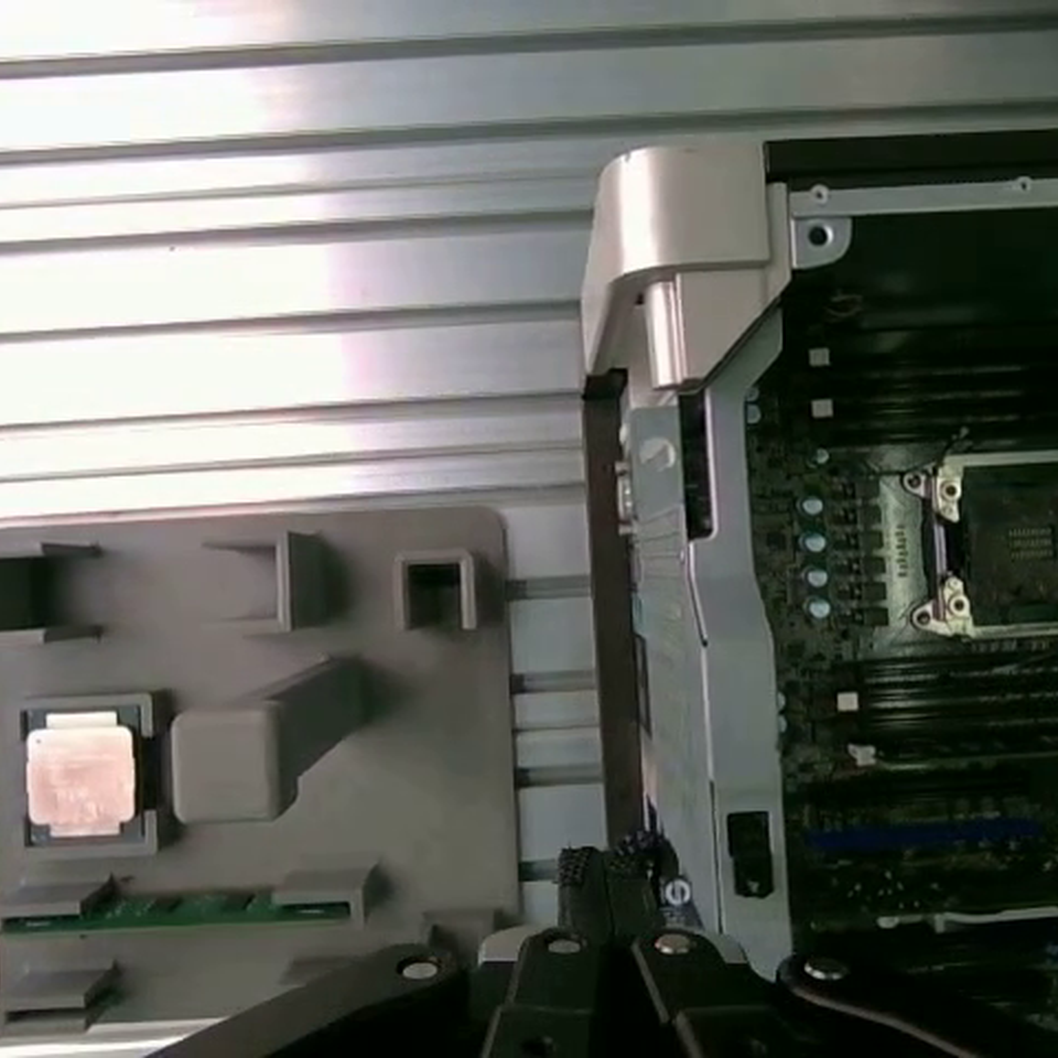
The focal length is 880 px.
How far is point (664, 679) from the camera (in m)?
0.274
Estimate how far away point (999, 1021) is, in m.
0.093
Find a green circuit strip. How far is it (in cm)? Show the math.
Location: (203, 909)
Edge pixels: (7, 919), (346, 905)
Size in the image = sqrt((346 - 7)^2 + (919 - 905)^2) = 339 px
Actual size ≈ 13.4 cm
Distance from the camera = focal length * actual size / size in the image = 880 * 13.4 / 339 = 34.8 cm
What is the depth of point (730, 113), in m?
0.377
